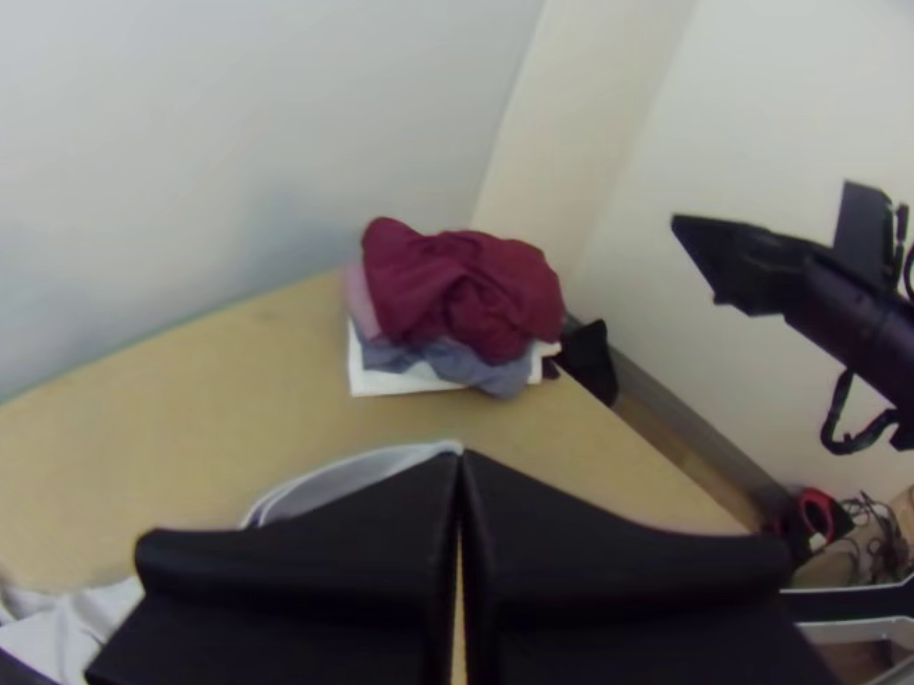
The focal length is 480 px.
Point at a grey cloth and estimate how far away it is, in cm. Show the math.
Position in the image: (457, 364)
Endpoints: (362, 357), (528, 373)
Size in the image = √((528 − 362)² + (373 − 357)²) = 167 px
Actual size ≈ 20.8 cm
Distance from the camera = focal length × actual size ÷ size in the image = 480 × 20.8 ÷ 167 = 59.8 cm
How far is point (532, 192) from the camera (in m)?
1.25
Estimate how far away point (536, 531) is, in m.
0.05
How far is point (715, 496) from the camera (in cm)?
183.2
